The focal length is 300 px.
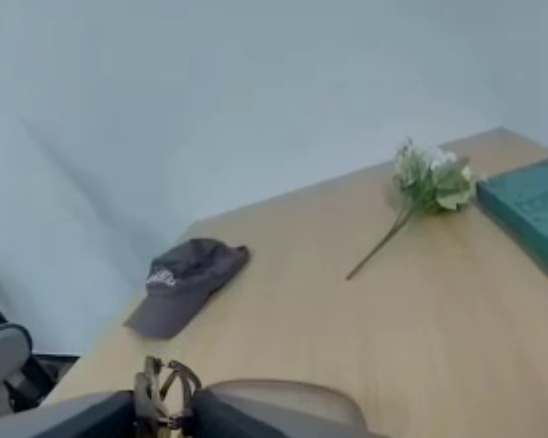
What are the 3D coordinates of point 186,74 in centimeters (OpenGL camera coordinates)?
(-26.3, 48.7, -93.7)

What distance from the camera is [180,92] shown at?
96.2 centimetres

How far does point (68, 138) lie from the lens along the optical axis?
42.29 inches

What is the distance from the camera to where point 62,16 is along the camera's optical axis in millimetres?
868

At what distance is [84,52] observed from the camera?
36.41 inches

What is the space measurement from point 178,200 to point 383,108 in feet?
2.52

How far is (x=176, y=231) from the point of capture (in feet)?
3.90

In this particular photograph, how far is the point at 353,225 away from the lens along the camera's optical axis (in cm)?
66.8

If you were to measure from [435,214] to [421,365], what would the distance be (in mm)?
350

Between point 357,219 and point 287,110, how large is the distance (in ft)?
1.48

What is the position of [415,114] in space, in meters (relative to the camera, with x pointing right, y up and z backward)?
(0.432, 0.306, -0.922)

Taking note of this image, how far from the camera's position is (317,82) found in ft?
3.00

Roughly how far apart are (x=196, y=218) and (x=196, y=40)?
25.01 inches

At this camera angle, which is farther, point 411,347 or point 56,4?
point 56,4

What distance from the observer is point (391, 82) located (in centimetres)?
89.5

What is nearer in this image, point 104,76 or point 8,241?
point 104,76

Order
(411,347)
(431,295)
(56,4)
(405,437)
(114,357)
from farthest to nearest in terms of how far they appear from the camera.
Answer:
(56,4) > (114,357) > (431,295) > (411,347) > (405,437)

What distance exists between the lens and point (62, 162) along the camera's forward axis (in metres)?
1.12

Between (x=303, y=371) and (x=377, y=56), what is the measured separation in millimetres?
867

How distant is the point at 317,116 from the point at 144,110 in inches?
23.47

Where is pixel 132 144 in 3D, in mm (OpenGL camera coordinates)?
(-522, 299, -1058)

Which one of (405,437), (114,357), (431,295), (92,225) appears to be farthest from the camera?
(92,225)

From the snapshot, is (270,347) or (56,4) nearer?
(270,347)
